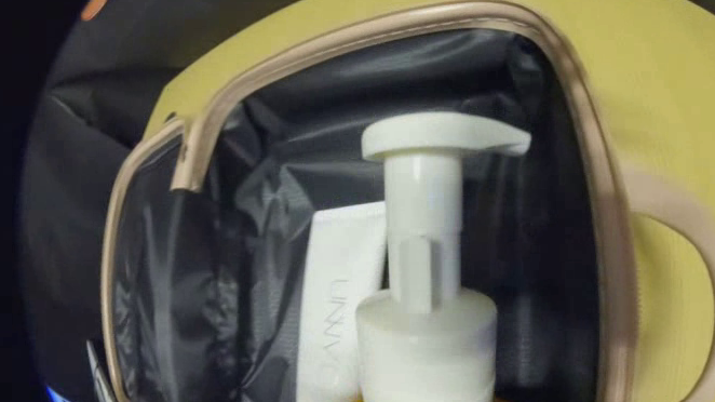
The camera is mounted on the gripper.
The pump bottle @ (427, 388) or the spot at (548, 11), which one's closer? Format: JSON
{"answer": "pump bottle @ (427, 388)"}
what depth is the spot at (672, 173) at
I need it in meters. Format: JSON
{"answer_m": 0.142}
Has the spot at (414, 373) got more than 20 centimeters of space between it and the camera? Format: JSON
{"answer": false}
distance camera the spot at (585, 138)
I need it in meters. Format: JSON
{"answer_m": 0.114}
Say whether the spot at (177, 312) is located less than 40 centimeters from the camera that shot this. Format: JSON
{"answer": true}
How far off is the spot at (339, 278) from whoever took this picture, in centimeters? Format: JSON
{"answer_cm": 21.7}
